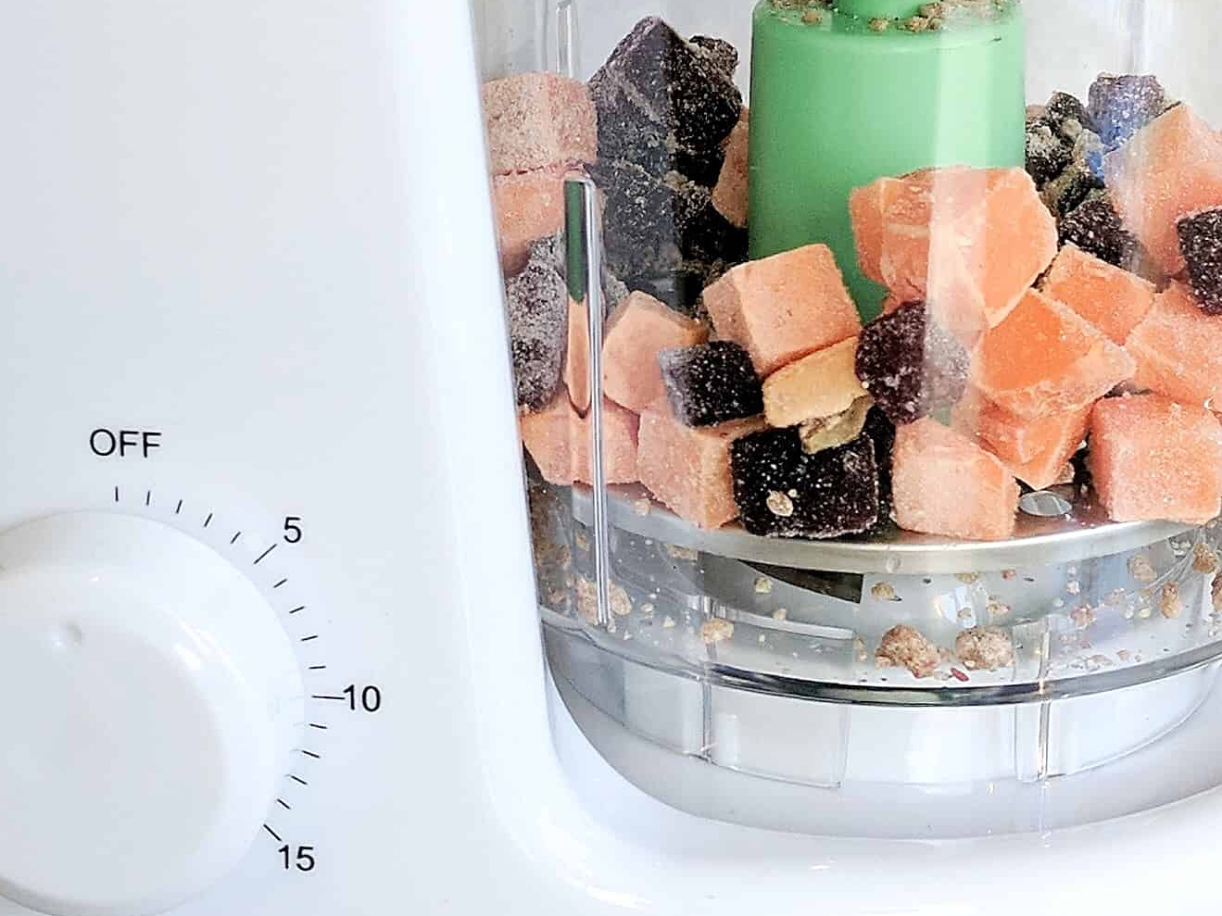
The orange food cube at pixel [955, 239] sits fifty-six centimetres from the camera.
Seen from the camera, the spot at pixel [270, 784] lies at a depth of fifty-four centimetres.
The camera sees the green blade assembly at a depth of fifty-six centimetres.
Taking depth into account, the baby food maker at pixel [560, 247] and the orange food cube at pixel [955, 239] are six centimetres apart.
From where the picture was taken, the pink food cube at pixel [1182, 178] is about fifty-eight centimetres away.
